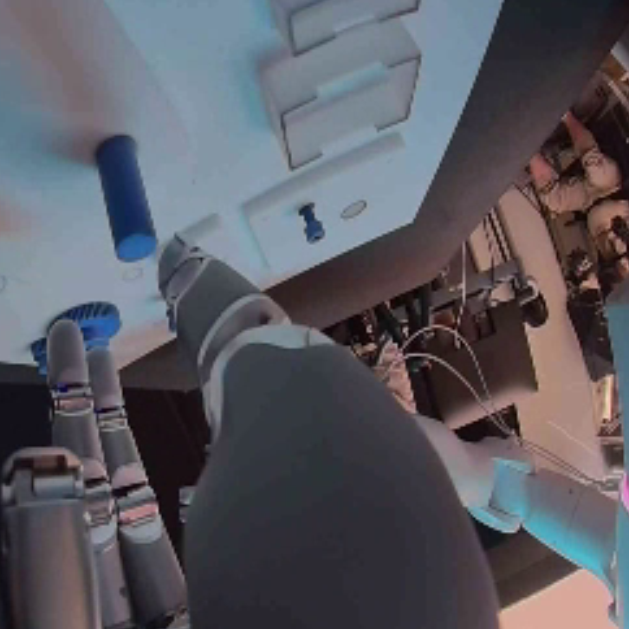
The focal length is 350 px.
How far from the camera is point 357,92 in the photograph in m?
0.152

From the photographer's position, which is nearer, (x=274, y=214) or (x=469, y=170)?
(x=274, y=214)

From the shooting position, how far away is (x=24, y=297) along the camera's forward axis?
0.164 meters

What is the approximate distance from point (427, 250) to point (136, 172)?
19.00 inches

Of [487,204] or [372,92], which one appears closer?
[372,92]

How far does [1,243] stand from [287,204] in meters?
0.168

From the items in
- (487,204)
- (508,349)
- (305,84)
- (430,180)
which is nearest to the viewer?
(305,84)

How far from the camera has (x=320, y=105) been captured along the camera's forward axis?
0.490 ft

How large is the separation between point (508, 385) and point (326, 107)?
161.4 cm

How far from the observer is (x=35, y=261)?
0.148 meters

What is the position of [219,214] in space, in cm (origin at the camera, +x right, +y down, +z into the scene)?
(-5.6, -5.1, 21.2)

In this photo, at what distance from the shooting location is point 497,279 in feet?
4.875

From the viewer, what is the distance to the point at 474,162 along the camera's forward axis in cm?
32.8

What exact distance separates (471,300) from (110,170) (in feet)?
5.580

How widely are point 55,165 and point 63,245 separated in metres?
0.053

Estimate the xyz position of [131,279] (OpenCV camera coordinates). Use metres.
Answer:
(-0.124, -0.024, 0.220)

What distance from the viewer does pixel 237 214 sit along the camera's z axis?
0.733 feet

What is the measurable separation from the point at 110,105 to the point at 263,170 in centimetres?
9.8

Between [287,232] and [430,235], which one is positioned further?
[430,235]

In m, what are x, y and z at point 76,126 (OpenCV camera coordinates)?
(-0.084, -0.064, 0.108)

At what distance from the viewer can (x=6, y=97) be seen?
80mm

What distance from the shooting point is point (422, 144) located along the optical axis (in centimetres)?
24.9

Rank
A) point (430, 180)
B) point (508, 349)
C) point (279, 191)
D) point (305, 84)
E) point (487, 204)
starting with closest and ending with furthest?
point (305, 84) → point (279, 191) → point (430, 180) → point (487, 204) → point (508, 349)
